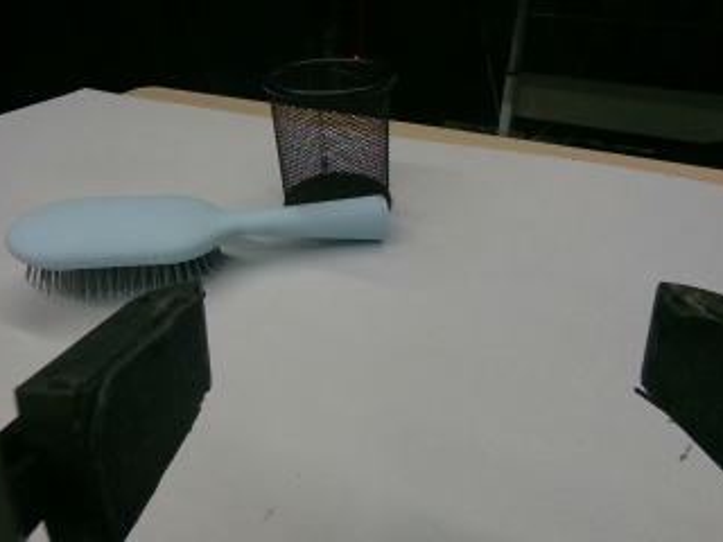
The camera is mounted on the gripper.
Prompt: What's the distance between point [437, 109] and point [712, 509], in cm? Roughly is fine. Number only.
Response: 174

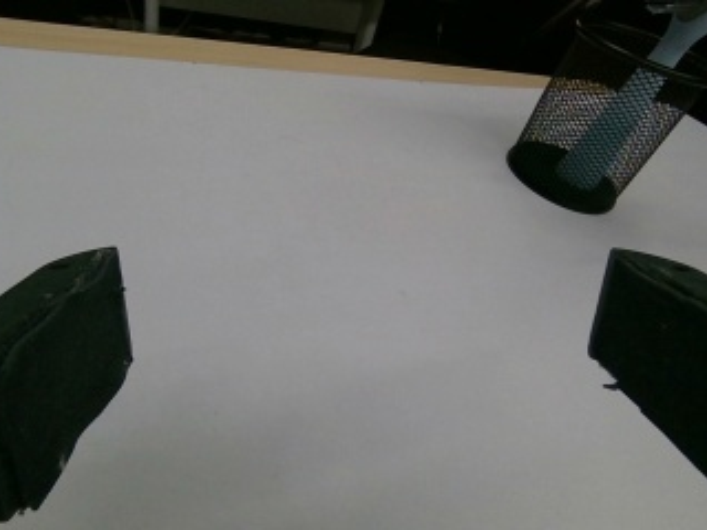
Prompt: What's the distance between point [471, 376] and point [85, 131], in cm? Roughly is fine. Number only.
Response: 23

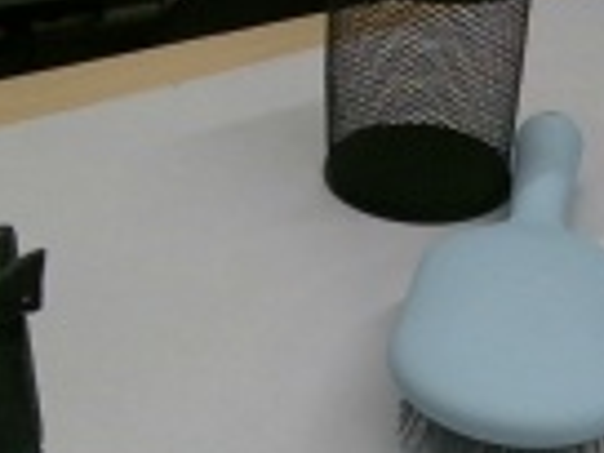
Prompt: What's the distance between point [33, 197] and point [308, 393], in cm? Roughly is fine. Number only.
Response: 17

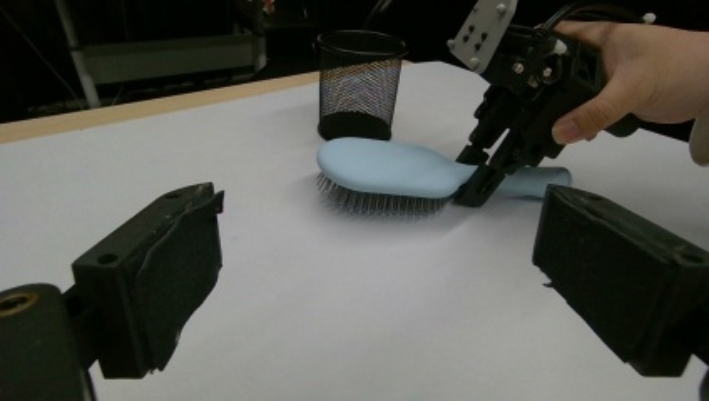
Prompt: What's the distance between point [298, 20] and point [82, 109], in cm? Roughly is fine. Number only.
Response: 117

